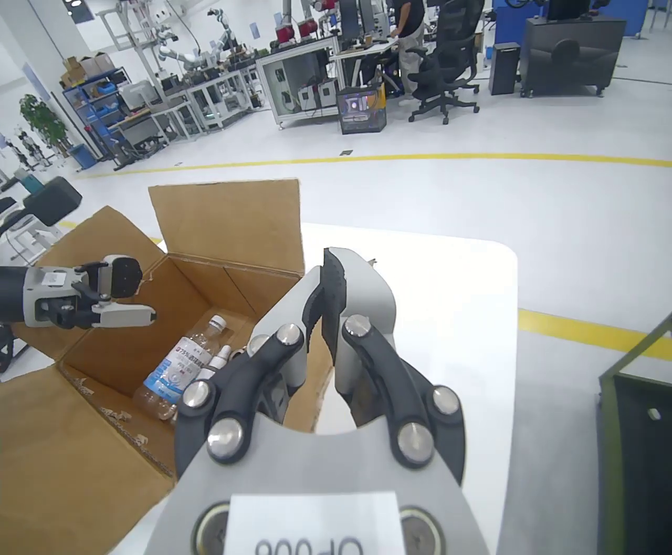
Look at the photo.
What's the camera's distance to the spot at (507, 245) (cm)?

121.5

camera distance: the spot at (529, 346) less than the spot at (468, 375)?

No

What is the distance between the camera and the spot at (316, 195) (cm)?

200.0

The spot at (221, 249) or the spot at (154, 276): which one is farther away from the camera?

spot at (154, 276)

Is the spot at (214, 432) less than 3 cm out from the lens?

No

